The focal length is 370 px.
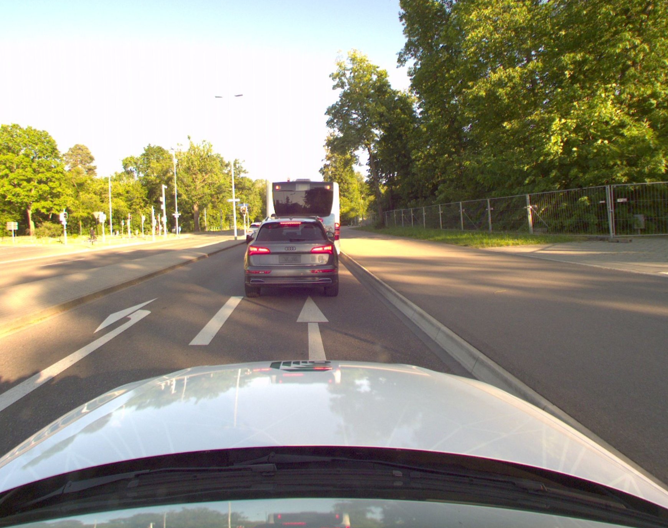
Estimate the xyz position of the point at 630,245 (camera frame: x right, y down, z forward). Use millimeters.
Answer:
(9285, -688, 12864)

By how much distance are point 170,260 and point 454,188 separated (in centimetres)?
2084

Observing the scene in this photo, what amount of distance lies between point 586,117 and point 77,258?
24230 mm

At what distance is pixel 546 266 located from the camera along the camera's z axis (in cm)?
943

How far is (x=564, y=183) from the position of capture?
18.1m

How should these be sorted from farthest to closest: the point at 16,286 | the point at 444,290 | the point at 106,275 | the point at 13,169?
the point at 13,169 → the point at 106,275 → the point at 16,286 → the point at 444,290

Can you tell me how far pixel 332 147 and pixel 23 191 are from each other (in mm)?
57450

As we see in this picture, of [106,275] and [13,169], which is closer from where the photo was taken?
[106,275]

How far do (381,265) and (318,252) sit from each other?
14.3 ft

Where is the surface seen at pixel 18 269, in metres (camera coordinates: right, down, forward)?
(-11.75, 0.23, 12.80)

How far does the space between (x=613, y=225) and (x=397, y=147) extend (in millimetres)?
26265

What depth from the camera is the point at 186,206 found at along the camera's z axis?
7412 cm

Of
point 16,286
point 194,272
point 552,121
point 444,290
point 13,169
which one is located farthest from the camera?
point 13,169

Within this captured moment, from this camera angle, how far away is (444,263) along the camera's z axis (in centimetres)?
1069

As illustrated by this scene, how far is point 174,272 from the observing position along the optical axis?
11.3 m

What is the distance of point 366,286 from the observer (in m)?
8.70

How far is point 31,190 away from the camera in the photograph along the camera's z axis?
60.1 meters

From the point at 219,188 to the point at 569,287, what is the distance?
2624 inches

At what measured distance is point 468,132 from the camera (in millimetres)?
22656

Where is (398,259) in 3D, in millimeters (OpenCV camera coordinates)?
(1990, -173, 12161)

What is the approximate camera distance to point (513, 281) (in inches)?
304
